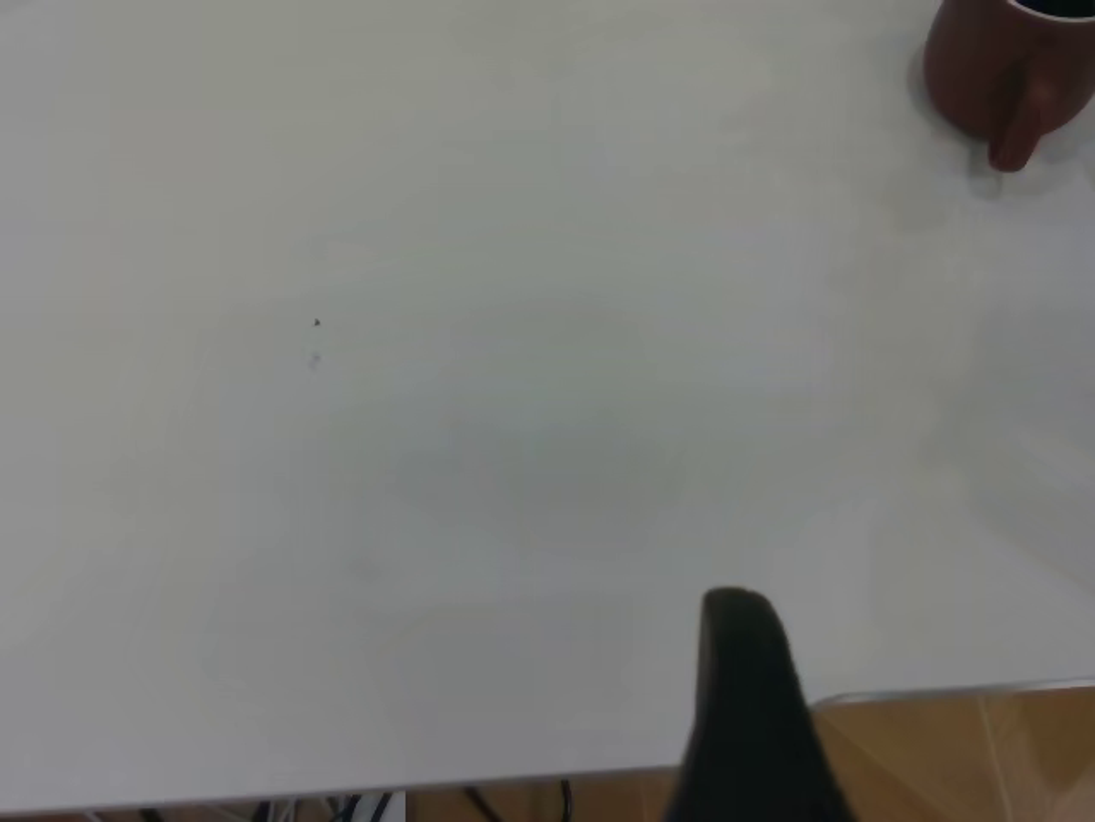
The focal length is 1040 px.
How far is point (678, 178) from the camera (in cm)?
59.1
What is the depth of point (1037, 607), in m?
0.482
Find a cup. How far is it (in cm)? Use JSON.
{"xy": [1010, 67], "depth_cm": 54.1}
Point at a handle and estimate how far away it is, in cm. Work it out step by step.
Pixel: (1013, 146)
Endpoints: (1001, 169), (1043, 81)
Apparent span = √((1043 - 1001)² + (169 - 81)²) = 98 px
Physical span ≈ 5.2 cm
Depth = focal length × physical span / apparent span = 1040 × 5.2 / 98 = 55.2 cm
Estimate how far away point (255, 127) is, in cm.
61.9
